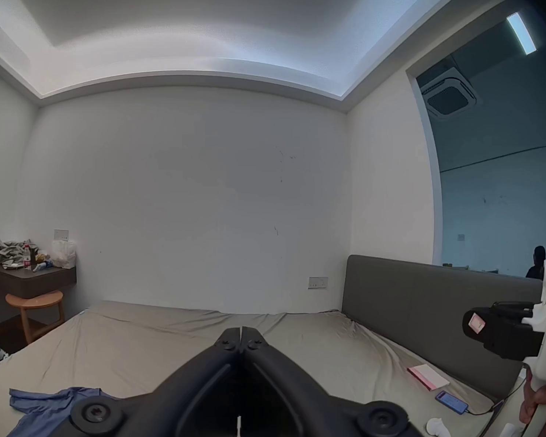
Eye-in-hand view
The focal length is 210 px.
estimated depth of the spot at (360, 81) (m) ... 1.44
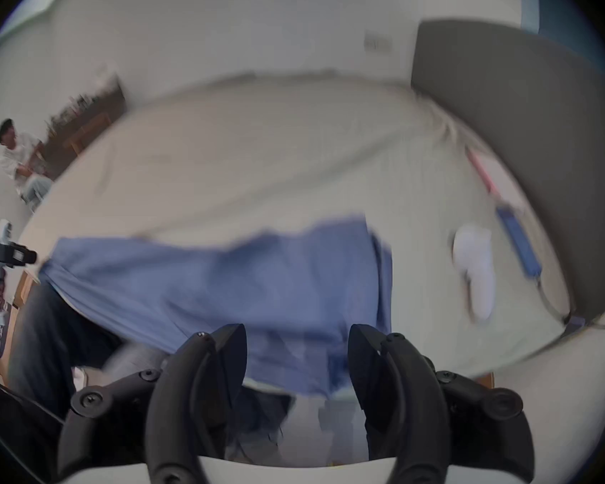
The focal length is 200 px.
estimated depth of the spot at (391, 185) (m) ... 0.33
